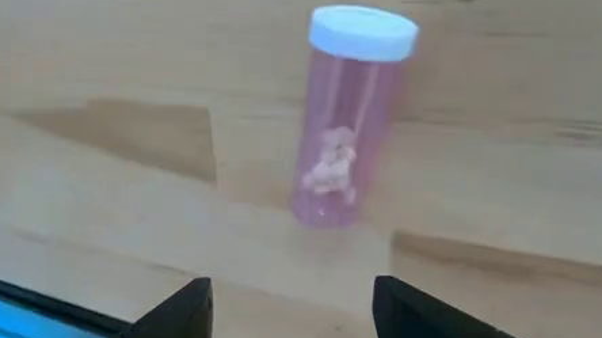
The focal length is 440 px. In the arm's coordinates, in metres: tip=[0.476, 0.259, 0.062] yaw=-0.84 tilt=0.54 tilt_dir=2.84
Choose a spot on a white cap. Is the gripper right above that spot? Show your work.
White cap: at (361, 31)
Going straight down, the gripper lands at: (362, 191)
Error right in the picture ≈ -0.003 m
Error up in the picture ≈ 0.054 m
Picture right, in the arm's axes = (cos(yaw), sin(yaw)) = (cos(-0.84), sin(-0.84)) = (0.667, -0.745)
Picture up, in the arm's axes = (-sin(yaw), cos(yaw)) = (0.745, 0.667)
Move = error right × picture right + error up × picture up = -0.003 × (0.667, -0.745) + 0.054 × (0.745, 0.667) = (0.038, 0.038) m
New position = tip + move = (0.476, 0.259) + (0.038, 0.038) = (0.514, 0.297) m
Length of the move = √(0.038² + 0.038²) = 0.054 m
Lined up (within 0.02 m)? 0.054 ≥ 0.02, so no
